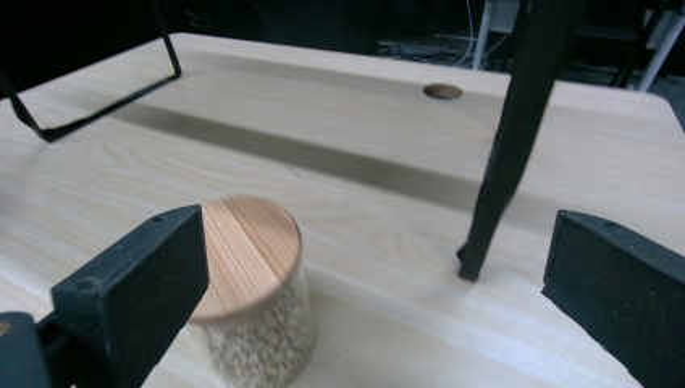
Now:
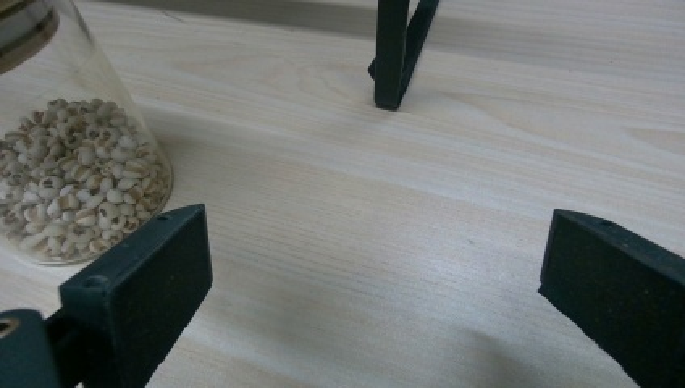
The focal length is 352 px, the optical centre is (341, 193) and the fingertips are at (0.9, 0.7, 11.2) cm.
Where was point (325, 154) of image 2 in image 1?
[424, 319]
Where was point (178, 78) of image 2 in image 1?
[305, 233]
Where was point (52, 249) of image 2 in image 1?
out of view
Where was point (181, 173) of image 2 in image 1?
[321, 325]
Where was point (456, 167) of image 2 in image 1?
[525, 341]
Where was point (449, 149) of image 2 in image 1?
[518, 323]
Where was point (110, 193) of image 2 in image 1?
[289, 351]
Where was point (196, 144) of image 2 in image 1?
[327, 299]
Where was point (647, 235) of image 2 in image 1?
out of view
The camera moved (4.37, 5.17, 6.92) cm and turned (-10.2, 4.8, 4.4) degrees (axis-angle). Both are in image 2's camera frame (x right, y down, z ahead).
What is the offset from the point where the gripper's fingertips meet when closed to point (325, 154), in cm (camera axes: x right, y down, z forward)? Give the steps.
Same point in image 1: (424, 319)
Lens distortion: small
Corrected for the turn = (424, 319) rotated by (10.2, -4.8, -4.4) degrees = (397, 245)
Disparity in y = 245 - 154 = 91 px
Pixels from centre = 245 - 193 = 52 px
Depth = (focal length * move down - pixels from centre * move ahead) / disparity = (352 * 5.17 - 52 * 6.92) / 91 = (1819.84 - 359.84) / 91 = 1460 / 91 = 16.0 cm
Right of the camera = (x - centre x) * depth / focal length = (325 - 341) * 16.0 / 352 = -0.7 cm
Down from the camera = (y - centre y) * depth / focal length = (154 - 193) * 16.0 / 352 = -1.8 cm
Offset = (right, down, depth) - fingertips = (-0.7, -1.8, 16.0) - (0.9, 0.7, 11.2) = (-1.6, -2.5, 4.8) cm
Between the fingers? no
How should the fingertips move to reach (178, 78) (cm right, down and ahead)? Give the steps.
Same point in image 1: (305, 233)
Lens distortion: small
Corrected for the turn = (305, 233) rotated by (10.2, -4.8, -4.4) degrees = (276, 174)
Disparity in x = 276 - 178 = 98 px
Pixels from centre = 276 - 341 = -65 px
Depth = (focal length * move right - pixels from centre * move ahead) / disparity = (352 * 4.37 - (-65) * 6.92) / 98 = (1538.24 - (-449.8)) / 98 = 1988.04 / 98 = 20.3 cm
Right of the camera = (x - centre x) * depth / focal length = (178 - 341) * 20.3 / 352 = -9.4 cm
Down from the camera = (y - centre y) * depth / focal length = (78 - 193) * 20.3 / 352 = -6.6 cm
Offset = (right, down, depth) - fingertips = (-9.4, -6.6, 20.3) - (0.9, 0.7, 11.2) = (-10.3, -7.3, 9.1) cm
Between the fingers? no
